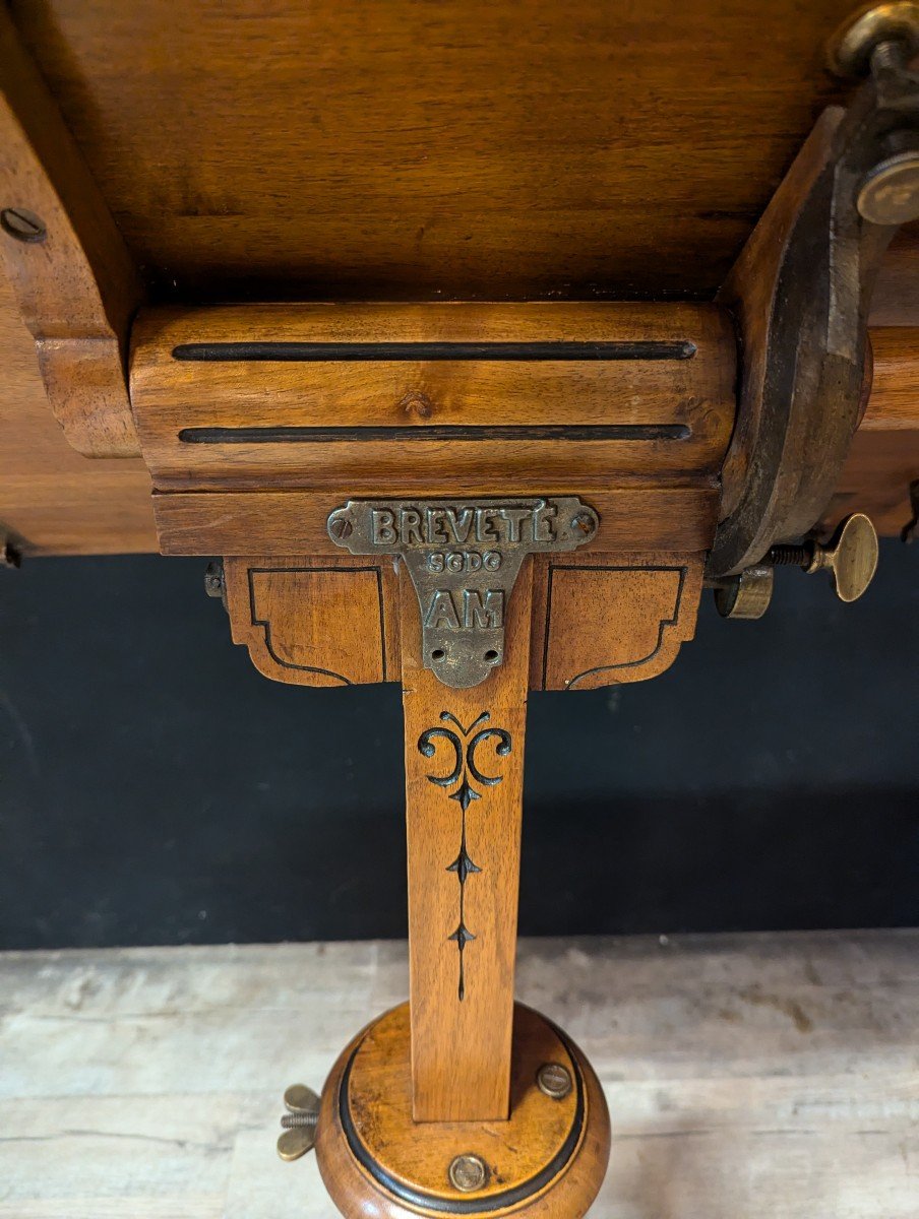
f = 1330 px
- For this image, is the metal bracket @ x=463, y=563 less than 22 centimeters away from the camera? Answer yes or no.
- No.
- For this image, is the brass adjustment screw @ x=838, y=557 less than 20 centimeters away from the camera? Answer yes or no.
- No.
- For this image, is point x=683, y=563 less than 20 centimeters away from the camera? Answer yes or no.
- No.
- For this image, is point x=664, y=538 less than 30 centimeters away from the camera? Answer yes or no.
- No.
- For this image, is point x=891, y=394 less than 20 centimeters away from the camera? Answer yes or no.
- No.
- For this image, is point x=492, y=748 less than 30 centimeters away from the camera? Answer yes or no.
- No.
